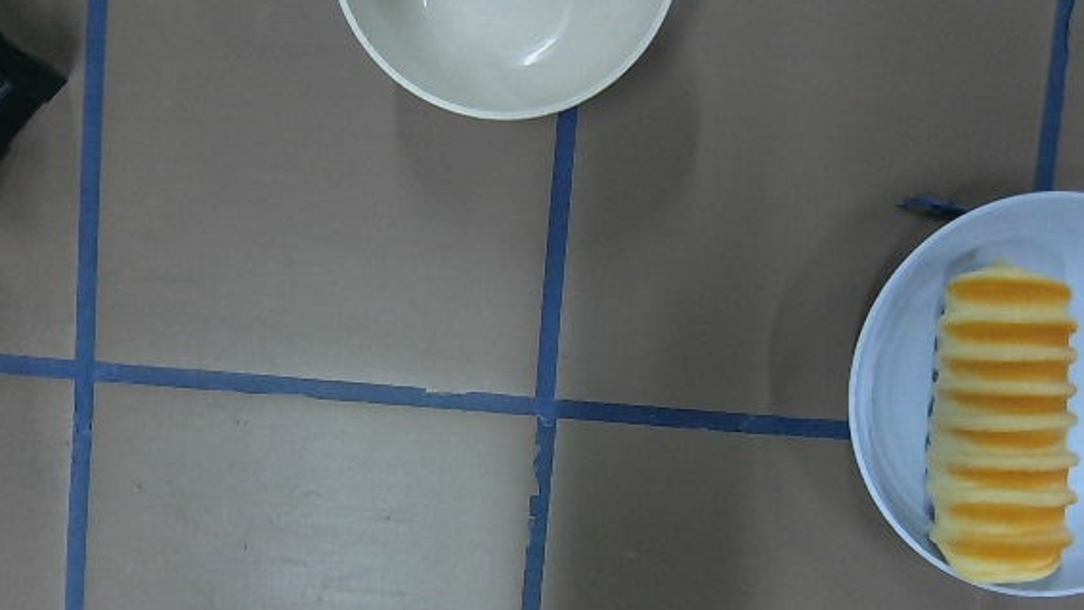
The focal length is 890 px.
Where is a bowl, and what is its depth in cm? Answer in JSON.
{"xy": [501, 16], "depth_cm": 43.9}
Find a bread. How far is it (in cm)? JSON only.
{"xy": [998, 461], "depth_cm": 41.3}
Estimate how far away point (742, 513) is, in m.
0.47
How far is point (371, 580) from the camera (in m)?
0.47
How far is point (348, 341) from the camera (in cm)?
46.0
